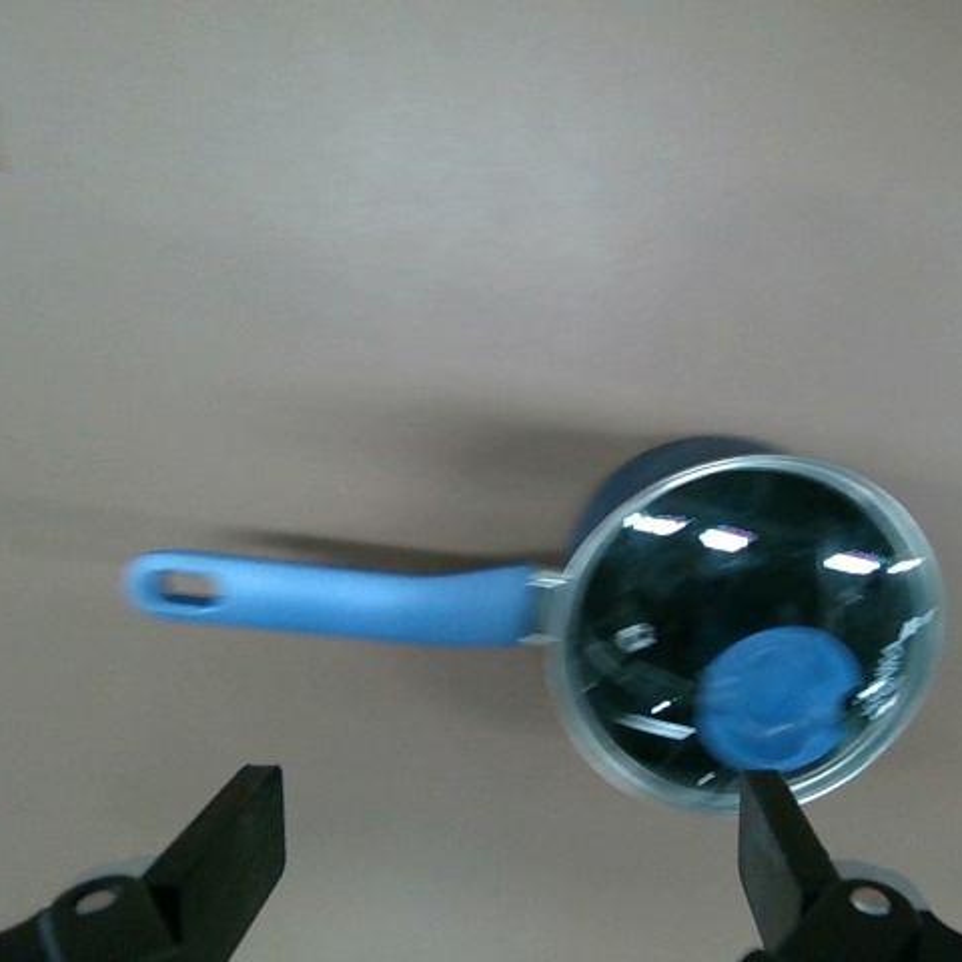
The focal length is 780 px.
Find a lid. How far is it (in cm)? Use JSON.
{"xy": [738, 550], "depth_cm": 32.9}
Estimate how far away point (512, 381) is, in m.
0.396
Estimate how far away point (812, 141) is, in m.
0.374
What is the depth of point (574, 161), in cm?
37.2
